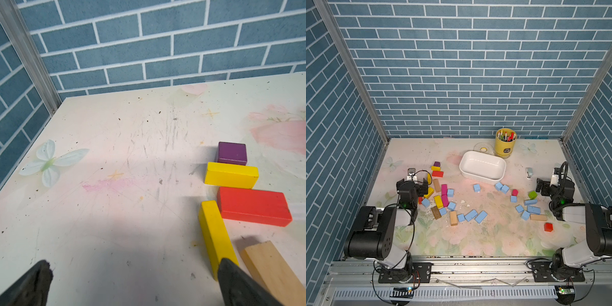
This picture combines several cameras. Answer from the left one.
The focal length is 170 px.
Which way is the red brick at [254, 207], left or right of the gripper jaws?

Right

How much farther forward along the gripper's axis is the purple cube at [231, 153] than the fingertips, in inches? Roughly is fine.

Approx. 5 in

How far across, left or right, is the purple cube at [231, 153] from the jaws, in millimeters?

Right: 118 mm

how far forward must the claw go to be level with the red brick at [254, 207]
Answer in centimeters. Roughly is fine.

Approx. 7 cm

